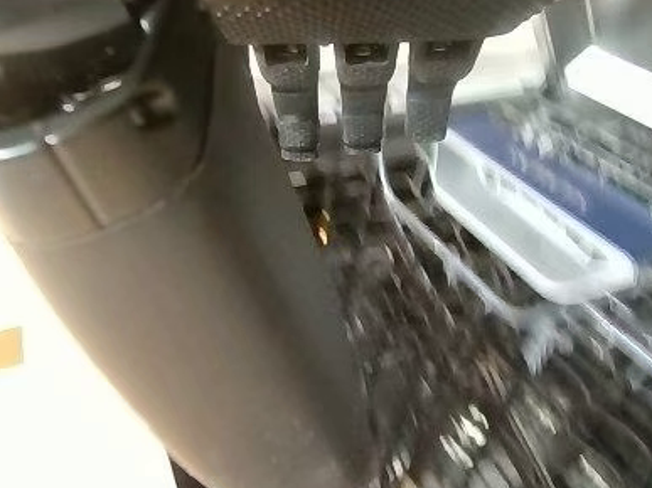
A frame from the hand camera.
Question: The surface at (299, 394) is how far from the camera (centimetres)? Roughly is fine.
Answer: The camera is 8 cm from the surface at (299, 394).

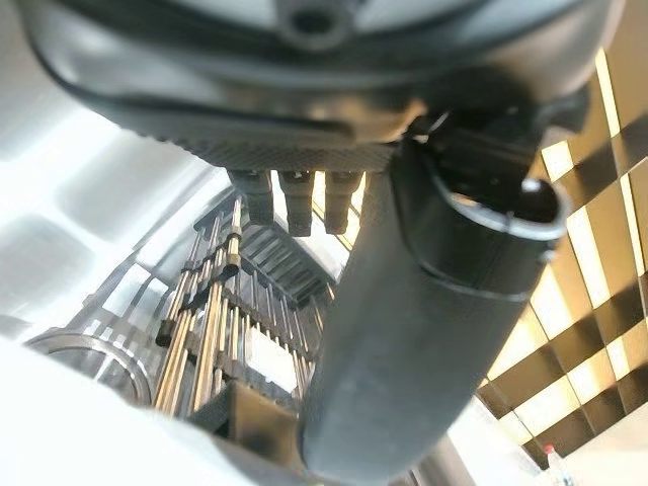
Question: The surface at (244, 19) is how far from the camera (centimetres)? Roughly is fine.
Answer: The camera is 4 cm from the surface at (244, 19).

